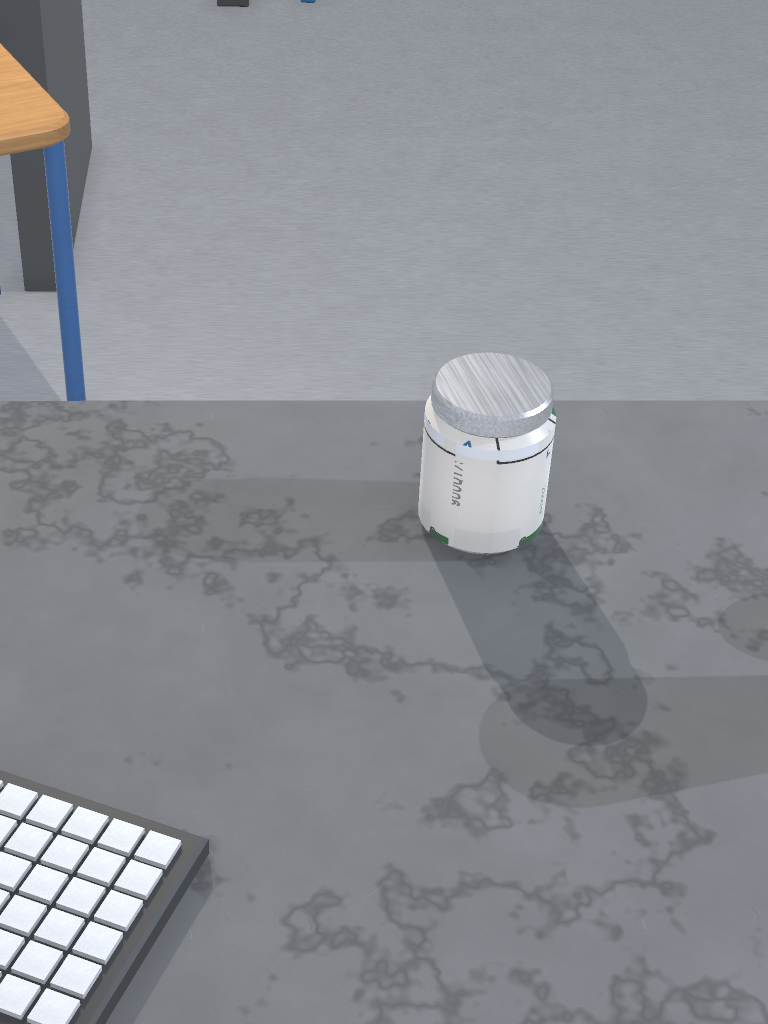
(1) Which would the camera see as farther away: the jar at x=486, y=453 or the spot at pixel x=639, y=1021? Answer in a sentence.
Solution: In this photo, of the jar at x=486, y=453 and the spot at pixel x=639, y=1021, the more distant one is the jar at x=486, y=453.
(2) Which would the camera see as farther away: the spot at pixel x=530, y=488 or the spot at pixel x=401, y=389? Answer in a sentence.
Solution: In this photo, of the spot at pixel x=530, y=488 and the spot at pixel x=401, y=389, the more distant one is the spot at pixel x=401, y=389.
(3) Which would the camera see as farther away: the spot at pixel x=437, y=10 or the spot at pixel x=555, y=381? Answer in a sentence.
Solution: In this photo, of the spot at pixel x=437, y=10 and the spot at pixel x=555, y=381, the more distant one is the spot at pixel x=437, y=10.
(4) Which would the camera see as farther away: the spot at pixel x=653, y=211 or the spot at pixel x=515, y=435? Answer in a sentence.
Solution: In this photo, of the spot at pixel x=653, y=211 and the spot at pixel x=515, y=435, the more distant one is the spot at pixel x=653, y=211.
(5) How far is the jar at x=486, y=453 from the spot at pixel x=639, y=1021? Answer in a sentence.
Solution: The distance from the jar at x=486, y=453 to the spot at pixel x=639, y=1021 is 0.33 meters.
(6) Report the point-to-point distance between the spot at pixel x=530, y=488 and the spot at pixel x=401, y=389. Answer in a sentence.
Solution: Taking depth into account, the spot at pixel x=530, y=488 and the spot at pixel x=401, y=389 are 1.58 meters apart.
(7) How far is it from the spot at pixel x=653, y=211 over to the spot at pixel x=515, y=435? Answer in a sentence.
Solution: The estimated distance from the spot at pixel x=515, y=435 to the spot at pixel x=653, y=211 is 2.20 meters.
